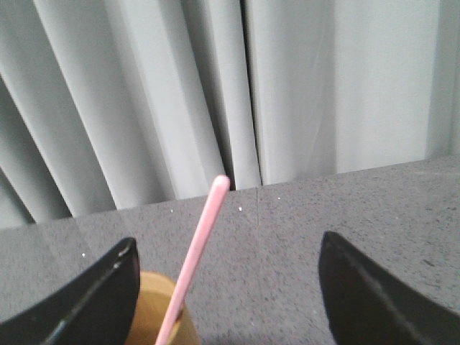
Q: what's the in-plane offset to the thin pale pink chopstick from the tool tip's line
(Unit: centimetres)
A: You'd go 0.6 centimeters left and 0.9 centimeters up.
Q: How far does the TCP still need to travel forward to reach the level of the thin pale pink chopstick? (Unit: centimetres)
A: The thin pale pink chopstick is 4.1 centimeters ahead.
